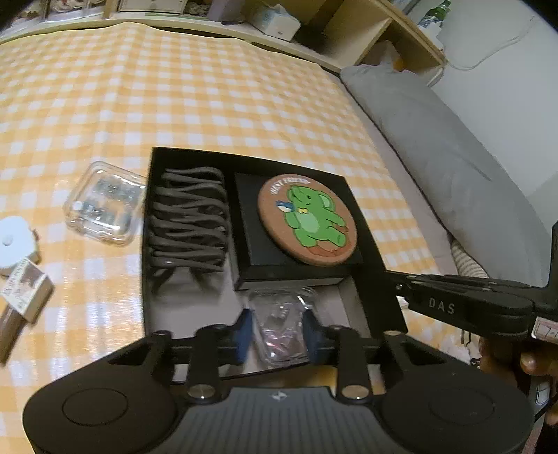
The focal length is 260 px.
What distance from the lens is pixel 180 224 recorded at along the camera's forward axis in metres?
0.183

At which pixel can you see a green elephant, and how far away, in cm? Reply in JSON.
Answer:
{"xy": [307, 219], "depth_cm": 22.4}

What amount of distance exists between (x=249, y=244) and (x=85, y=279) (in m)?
0.141

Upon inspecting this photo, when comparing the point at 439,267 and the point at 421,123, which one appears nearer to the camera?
the point at 439,267

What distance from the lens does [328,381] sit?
21.7cm

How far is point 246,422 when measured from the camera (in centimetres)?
5.0

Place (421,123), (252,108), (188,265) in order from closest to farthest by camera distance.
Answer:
(188,265) < (252,108) < (421,123)

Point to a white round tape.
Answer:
(13,244)

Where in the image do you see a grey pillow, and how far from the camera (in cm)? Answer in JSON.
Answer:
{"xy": [453, 157], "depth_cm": 47.3}

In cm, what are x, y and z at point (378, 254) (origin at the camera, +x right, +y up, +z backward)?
(9.6, -0.1, -23.4)

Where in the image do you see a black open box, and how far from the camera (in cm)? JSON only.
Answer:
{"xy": [379, 258], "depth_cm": 23.3}

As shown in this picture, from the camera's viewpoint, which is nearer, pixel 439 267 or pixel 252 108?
pixel 252 108

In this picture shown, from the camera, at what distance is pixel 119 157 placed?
9.04 inches

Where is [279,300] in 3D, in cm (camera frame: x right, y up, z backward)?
(0.1, -4.3, -23.8)

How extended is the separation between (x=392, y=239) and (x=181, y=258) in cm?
31.9

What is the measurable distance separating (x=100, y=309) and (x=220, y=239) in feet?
0.369

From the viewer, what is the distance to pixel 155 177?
188 millimetres

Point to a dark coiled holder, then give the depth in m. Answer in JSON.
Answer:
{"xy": [188, 223], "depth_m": 0.191}

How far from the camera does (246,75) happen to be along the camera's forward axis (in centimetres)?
39.8

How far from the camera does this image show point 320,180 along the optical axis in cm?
26.1

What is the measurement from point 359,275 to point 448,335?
0.225m

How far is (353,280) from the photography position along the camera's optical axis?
0.839 ft

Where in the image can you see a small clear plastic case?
(282, 324)
